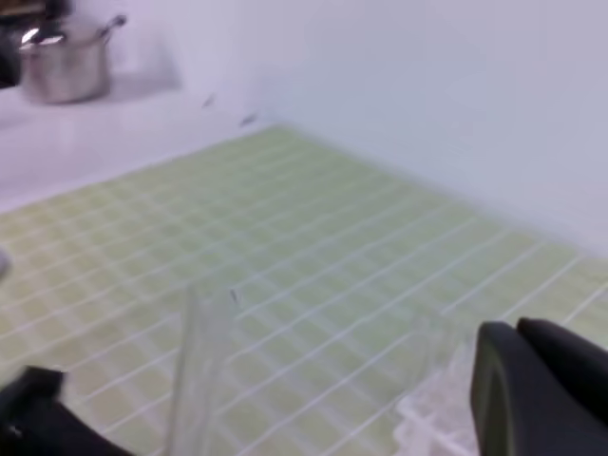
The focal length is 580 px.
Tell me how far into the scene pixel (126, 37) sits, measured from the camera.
approx. 143.7 cm

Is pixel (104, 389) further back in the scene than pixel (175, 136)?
no

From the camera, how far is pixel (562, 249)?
approx. 73.7 cm

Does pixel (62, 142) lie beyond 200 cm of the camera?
no

